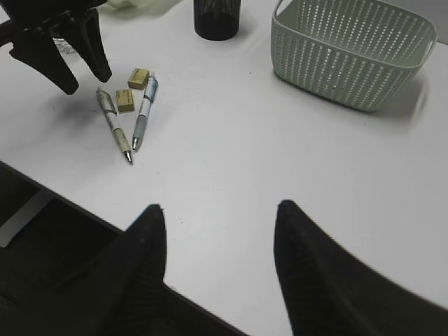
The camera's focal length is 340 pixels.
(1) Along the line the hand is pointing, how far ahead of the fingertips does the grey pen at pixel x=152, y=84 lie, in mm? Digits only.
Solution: 392
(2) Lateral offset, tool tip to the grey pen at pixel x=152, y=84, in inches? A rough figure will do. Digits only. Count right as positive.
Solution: -4
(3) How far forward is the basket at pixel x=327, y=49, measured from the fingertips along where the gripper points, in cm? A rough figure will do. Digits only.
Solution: 34
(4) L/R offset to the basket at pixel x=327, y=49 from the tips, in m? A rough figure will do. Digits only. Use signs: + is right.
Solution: +0.14
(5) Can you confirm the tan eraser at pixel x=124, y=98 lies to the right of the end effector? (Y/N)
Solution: N
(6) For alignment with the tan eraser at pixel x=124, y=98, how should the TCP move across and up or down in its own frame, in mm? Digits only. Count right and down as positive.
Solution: (-125, +50)
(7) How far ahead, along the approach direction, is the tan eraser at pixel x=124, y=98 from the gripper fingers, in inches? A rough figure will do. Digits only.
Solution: 14
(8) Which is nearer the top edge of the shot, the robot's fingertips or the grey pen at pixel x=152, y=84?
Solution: the grey pen at pixel x=152, y=84
